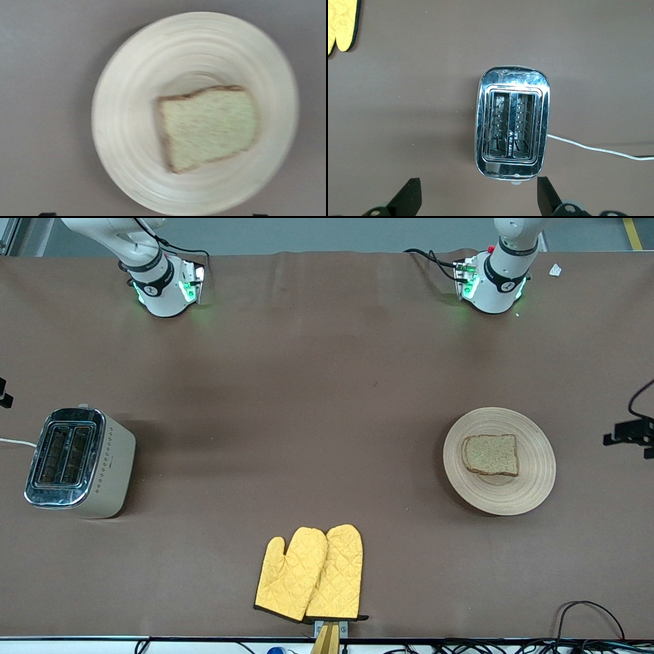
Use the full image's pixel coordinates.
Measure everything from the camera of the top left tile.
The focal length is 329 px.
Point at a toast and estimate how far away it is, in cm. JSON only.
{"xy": [208, 126], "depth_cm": 48.7}
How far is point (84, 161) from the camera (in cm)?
49.3
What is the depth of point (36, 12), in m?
0.429
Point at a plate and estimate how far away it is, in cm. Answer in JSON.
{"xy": [131, 72], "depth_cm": 44.8}
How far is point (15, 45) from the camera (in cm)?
43.2
